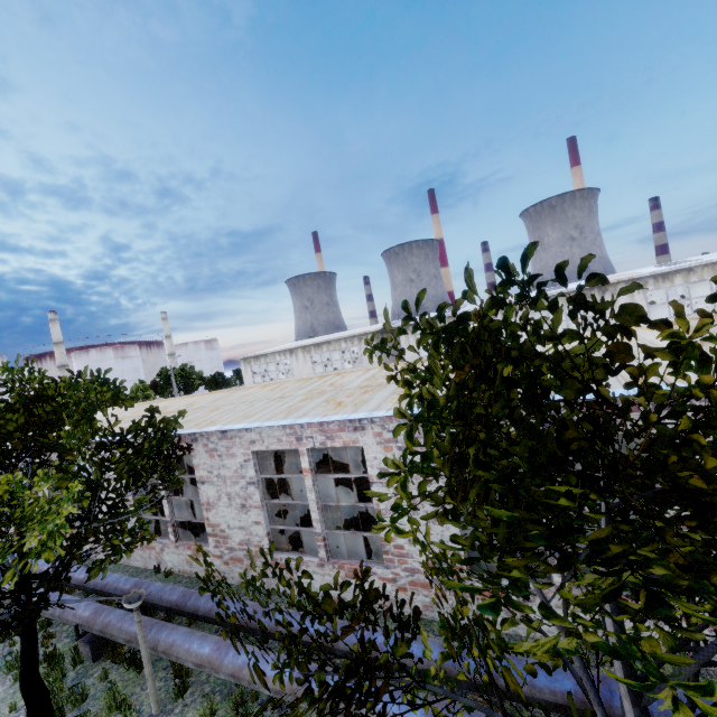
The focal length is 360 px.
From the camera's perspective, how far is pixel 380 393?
1035 cm

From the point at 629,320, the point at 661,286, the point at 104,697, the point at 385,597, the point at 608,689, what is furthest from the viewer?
the point at 661,286

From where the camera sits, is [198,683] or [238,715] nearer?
[238,715]

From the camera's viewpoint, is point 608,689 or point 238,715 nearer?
point 608,689

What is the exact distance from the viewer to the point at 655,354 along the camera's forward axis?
184cm

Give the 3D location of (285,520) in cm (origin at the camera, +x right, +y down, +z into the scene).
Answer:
(-309, 682, 1511)

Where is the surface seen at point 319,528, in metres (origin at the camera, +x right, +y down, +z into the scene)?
(-1.05, 4.59, 9.70)

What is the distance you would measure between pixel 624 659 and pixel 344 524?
10088mm

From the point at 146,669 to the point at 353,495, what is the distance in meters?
6.47

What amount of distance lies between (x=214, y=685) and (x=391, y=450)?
6.34 meters

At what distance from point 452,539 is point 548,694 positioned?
5500mm

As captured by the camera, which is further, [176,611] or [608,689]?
[176,611]

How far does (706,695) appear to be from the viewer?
3.68ft

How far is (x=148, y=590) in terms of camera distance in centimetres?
968

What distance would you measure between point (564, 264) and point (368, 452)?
24.7 feet

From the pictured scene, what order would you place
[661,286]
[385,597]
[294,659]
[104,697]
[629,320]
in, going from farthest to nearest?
1. [661,286]
2. [104,697]
3. [294,659]
4. [385,597]
5. [629,320]

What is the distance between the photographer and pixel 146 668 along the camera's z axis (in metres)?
5.84

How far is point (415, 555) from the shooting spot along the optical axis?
855 cm

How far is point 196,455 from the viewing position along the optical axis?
1155 cm

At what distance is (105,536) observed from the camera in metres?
7.29

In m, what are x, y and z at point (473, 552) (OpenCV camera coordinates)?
(3.01, 5.09, 9.38)

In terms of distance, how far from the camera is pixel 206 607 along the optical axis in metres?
8.59

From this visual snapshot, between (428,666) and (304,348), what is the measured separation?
31.4m
